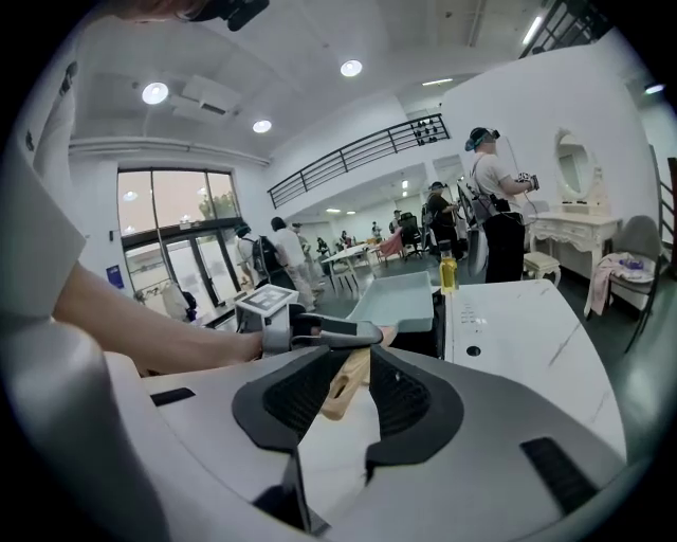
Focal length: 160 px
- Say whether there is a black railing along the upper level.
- Yes, there is.
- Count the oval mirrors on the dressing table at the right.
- There is one oval mirror.
- Estimate depth: the spot @ 398,296. [m] Format: JSON
- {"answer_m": 0.40}
- Any idea how far pixel 278,177 is from the spot @ 398,296, in m? Format: JSON
- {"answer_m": 5.96}
- Looking at this photo, what's the depth of pixel 350,165, in m? Format: JSON
- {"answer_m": 4.05}
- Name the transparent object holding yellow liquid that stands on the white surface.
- A bottle.
